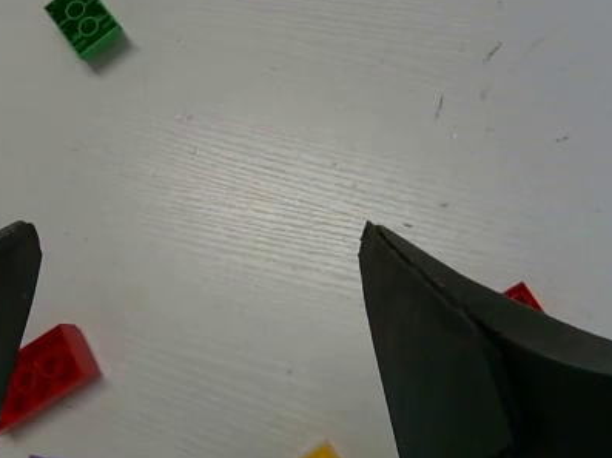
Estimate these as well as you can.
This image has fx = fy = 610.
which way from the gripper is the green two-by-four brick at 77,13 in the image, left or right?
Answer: Left.
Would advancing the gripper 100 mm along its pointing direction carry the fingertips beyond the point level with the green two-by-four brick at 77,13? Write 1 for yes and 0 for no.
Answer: 0
